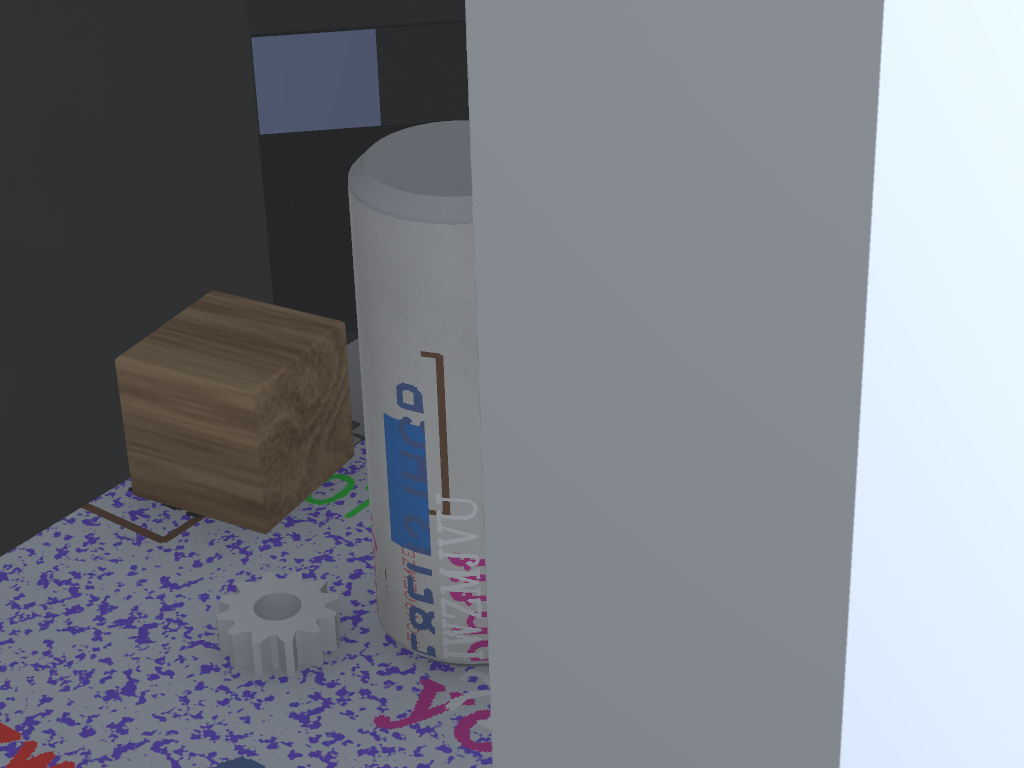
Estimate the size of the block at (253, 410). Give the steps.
Real size ≈ 6.7 cm
Edge pixels: (123, 420), (350, 404)
Apparent size = √((350 − 123)² + (420 − 404)²) = 228 px
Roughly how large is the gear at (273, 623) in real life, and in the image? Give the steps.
Real size ≈ 3.2 cm
Edge pixels: (217, 626), (339, 621)
Apparent size = √((339 − 217)² + (626 − 621)²) = 122 px
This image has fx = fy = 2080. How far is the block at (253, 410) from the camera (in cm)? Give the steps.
Distance from the camera = focal length × real size ÷ apparent size = 2080 × 6.7 ÷ 228 = 61.1 cm
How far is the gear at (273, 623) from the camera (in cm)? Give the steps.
Distance from the camera = focal length × real size ÷ apparent size = 2080 × 3.2 ÷ 122 = 54.6 cm
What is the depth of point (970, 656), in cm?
34.2
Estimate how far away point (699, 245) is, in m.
0.330
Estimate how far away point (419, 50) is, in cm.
343.7
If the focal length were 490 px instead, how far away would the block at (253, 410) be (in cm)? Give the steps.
Distance from the camera = focal length × real size ÷ apparent size = 490 × 6.7 ÷ 228 = 14.4 cm
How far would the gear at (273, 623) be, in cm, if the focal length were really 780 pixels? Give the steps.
Distance from the camera = focal length × real size ÷ apparent size = 780 × 3.2 ÷ 122 = 20.5 cm
